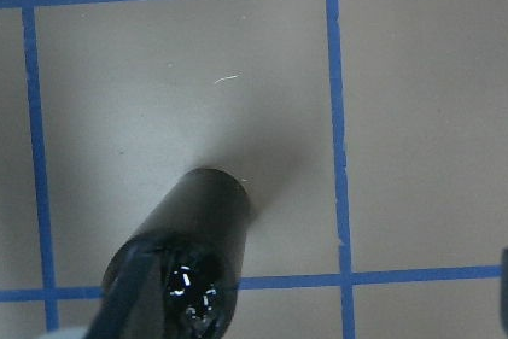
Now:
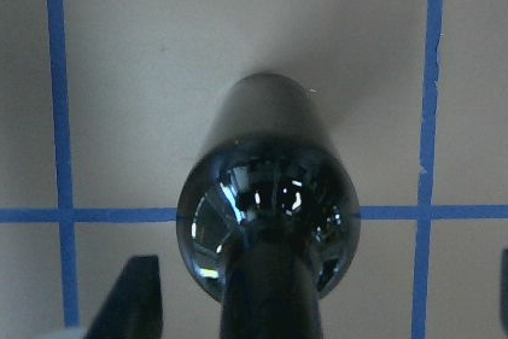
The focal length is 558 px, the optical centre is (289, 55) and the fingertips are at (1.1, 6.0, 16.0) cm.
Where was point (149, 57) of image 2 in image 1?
[111, 160]
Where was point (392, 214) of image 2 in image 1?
[319, 281]
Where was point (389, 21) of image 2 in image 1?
[301, 120]
